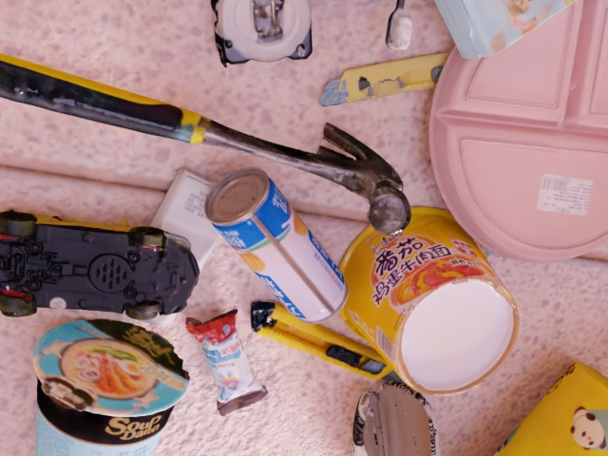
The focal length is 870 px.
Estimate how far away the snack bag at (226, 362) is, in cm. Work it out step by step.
Opposite edges: (190, 317), (228, 413)
Real span ≈ 8.6 cm
Span in the image = sqrt((228 - 190)^2 + (413 - 317)^2) = 103 px
Distance from the camera = focal length * real span / span in the image = 870 * 8.6 / 103 = 72.6 cm
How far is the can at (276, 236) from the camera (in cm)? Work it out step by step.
Opposite edges: (222, 178), (332, 316)
Real span ≈ 13.4 cm
Span in the image = sqrt((332 - 222)^2 + (316 - 178)^2) = 176 px
Distance from the camera = focal length * real span / span in the image = 870 * 13.4 / 176 = 66.2 cm
